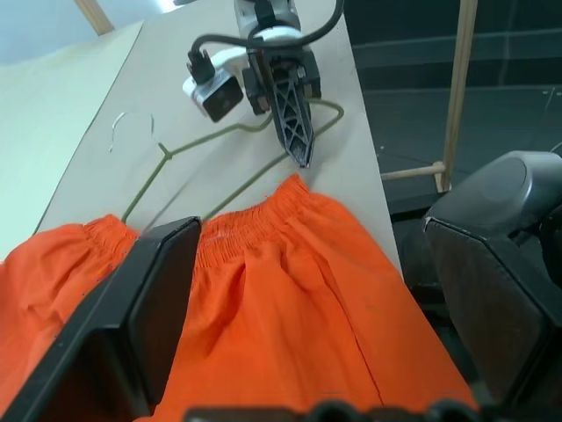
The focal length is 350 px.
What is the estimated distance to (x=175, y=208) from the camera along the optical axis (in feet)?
1.183

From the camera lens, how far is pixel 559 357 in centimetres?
6.0

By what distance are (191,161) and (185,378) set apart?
0.780ft

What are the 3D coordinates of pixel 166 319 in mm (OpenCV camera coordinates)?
(-24, 24, 74)

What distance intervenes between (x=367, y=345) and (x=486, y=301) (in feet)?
0.491

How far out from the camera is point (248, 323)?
0.246m

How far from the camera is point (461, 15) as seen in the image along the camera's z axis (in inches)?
26.29

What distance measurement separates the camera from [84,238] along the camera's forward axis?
0.336 m

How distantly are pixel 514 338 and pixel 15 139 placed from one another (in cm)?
69.8

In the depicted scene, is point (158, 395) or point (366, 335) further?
point (366, 335)

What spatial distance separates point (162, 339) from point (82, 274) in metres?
0.288

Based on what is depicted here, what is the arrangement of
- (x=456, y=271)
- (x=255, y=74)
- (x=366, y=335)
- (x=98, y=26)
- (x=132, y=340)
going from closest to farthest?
(x=132, y=340)
(x=456, y=271)
(x=366, y=335)
(x=255, y=74)
(x=98, y=26)

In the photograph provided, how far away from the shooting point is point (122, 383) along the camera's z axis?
0.064 m

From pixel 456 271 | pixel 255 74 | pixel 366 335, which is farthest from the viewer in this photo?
pixel 255 74

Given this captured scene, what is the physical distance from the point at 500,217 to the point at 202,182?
0.315m

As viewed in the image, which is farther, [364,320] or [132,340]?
[364,320]

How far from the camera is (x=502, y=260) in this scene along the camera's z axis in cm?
7.2

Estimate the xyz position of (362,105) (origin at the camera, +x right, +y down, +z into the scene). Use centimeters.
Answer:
(8.6, -10.8, 36.1)

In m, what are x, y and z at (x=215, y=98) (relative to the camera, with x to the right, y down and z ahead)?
(-0.057, -0.099, 0.309)

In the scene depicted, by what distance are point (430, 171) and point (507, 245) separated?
1.040m

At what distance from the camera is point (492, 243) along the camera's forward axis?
77 millimetres

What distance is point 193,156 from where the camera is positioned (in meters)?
0.403

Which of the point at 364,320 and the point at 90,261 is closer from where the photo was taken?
the point at 364,320
